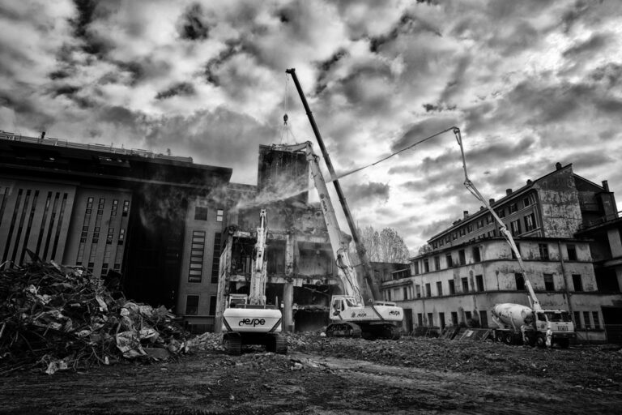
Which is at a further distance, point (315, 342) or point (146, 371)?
point (315, 342)

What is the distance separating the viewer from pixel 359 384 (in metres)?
9.09

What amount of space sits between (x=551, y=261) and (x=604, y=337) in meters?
7.39

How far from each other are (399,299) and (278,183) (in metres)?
22.6

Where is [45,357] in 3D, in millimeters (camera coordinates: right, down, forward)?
(-7957, 4483, 10875)

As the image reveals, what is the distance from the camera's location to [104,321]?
13391 millimetres

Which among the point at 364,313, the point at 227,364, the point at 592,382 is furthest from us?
the point at 364,313

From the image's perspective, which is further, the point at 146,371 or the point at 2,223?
the point at 2,223

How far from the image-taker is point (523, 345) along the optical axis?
860 inches

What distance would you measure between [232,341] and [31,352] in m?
6.67

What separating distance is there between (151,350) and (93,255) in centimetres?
3119

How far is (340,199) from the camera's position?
2684 centimetres

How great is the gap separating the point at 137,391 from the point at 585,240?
42236 mm

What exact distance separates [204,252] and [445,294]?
27.7m

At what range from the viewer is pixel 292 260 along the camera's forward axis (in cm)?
3872

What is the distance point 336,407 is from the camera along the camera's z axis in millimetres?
6605

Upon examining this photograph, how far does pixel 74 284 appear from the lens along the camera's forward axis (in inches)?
575

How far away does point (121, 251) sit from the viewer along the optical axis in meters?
39.9

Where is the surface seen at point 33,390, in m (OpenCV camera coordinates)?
(-6.07, 3.99, 7.93)

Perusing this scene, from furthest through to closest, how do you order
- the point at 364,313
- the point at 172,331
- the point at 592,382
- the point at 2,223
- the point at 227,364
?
1. the point at 2,223
2. the point at 364,313
3. the point at 172,331
4. the point at 227,364
5. the point at 592,382

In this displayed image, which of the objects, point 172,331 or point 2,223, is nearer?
point 172,331

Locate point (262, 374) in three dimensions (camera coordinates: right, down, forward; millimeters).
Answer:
(-1428, 4849, 10562)

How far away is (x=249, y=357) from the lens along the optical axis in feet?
46.5
